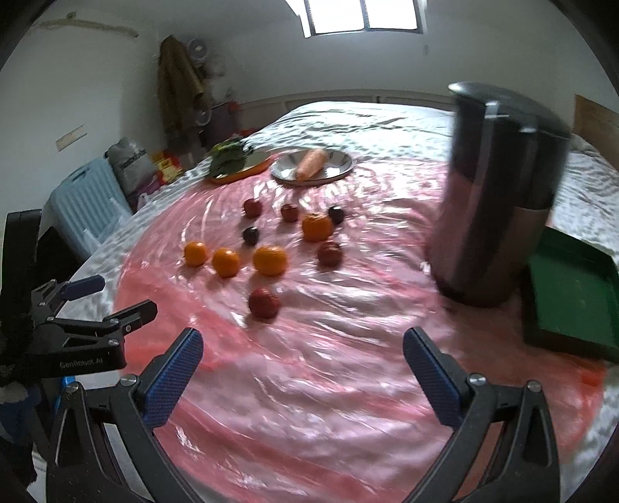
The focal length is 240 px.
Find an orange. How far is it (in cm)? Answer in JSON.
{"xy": [269, 260], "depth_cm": 29.4}
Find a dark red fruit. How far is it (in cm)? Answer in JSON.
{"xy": [265, 304], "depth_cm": 24.5}
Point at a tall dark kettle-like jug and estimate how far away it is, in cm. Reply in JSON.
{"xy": [467, 260], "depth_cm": 20.2}
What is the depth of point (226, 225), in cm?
39.7
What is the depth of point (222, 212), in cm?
42.2
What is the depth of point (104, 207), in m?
1.071
